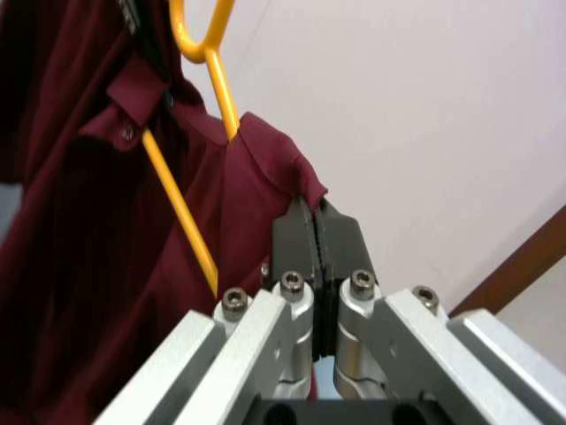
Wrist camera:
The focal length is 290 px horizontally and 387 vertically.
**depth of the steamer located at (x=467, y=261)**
Can't see any steamer.

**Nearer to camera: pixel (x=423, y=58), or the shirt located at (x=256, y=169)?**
The shirt located at (x=256, y=169).

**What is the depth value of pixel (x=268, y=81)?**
0.678 m.

